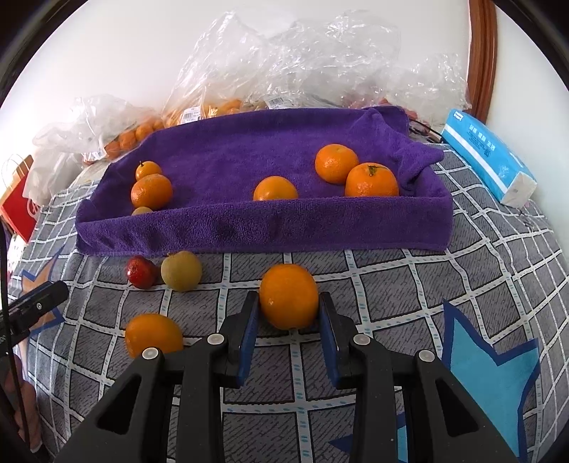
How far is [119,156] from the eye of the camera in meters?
0.31

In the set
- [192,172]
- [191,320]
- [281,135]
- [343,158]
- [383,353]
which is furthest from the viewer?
[281,135]

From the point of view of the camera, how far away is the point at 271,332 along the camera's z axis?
4.51 inches

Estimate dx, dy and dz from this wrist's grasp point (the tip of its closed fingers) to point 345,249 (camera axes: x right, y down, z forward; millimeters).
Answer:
(38, -32, 17)

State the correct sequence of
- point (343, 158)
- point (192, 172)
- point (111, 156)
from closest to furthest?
point (343, 158) → point (192, 172) → point (111, 156)

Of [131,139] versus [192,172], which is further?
[131,139]

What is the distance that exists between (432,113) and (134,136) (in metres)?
0.59

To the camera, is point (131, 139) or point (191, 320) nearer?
point (191, 320)

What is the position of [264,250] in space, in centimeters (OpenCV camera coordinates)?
(-1.6, 0.6, 14.8)

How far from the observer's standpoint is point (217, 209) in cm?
12.8

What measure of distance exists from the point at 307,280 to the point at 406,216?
0.08m

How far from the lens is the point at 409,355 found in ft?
0.23

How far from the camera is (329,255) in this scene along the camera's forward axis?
0.15 meters

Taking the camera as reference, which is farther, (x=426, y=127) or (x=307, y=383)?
(x=426, y=127)

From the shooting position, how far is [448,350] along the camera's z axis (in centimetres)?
9.3

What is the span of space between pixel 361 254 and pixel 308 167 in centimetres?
10.6

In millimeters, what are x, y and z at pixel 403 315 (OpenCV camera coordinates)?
(69, 43, 113)

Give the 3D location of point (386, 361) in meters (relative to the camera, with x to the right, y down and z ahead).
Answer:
(0.034, 0.041, 0.063)

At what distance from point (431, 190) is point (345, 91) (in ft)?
0.74

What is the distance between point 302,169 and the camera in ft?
0.67

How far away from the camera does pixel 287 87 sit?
27.3 cm

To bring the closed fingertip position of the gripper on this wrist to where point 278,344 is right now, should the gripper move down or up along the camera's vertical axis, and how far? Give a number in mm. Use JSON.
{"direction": "down", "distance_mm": 18}

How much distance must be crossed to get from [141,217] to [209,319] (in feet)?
0.28

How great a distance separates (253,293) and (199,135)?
0.824 feet

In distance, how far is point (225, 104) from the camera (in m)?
0.31

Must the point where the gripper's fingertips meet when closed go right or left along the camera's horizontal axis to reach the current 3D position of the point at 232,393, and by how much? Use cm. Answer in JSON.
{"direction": "left", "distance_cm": 3.0}

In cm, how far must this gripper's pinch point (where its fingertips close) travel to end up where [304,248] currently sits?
3.8
